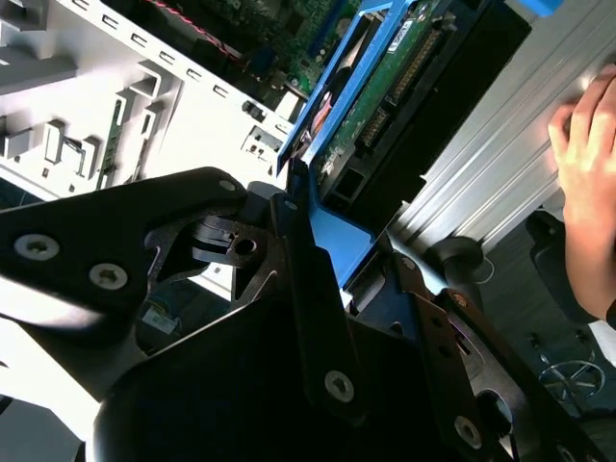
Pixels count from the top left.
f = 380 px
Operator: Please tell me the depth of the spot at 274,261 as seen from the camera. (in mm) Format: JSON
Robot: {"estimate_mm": 98}
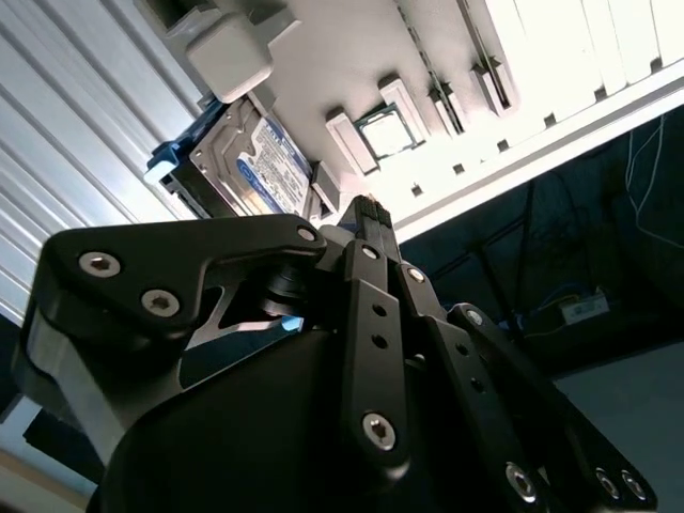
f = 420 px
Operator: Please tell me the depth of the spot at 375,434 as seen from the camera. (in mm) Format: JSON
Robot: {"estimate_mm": 66}
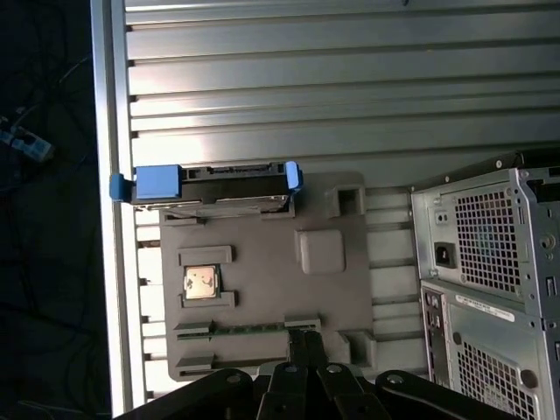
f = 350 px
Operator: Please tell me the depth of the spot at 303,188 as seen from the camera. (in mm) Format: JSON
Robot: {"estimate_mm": 370}
